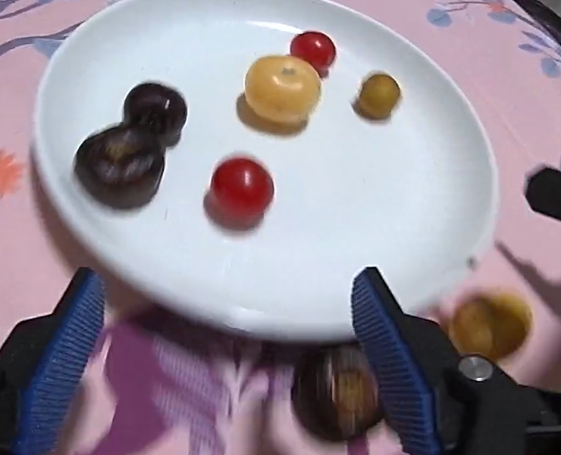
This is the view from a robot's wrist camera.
Between the spot at column 403, row 383 and the spot at column 379, row 35, the greater distance from the camera belongs to the spot at column 379, row 35.
Looking through the camera, the spot at column 371, row 0 is about 41 cm away.
Checking the spot at column 251, row 257 against the spot at column 92, row 225, the farther from the camera turns out to be the spot at column 251, row 257.
The actual distance between the spot at column 251, row 257 and the spot at column 92, row 225 is close to 7 cm.
Between the spot at column 475, row 144 and the spot at column 167, row 411, the one that comes first in depth is the spot at column 167, row 411.
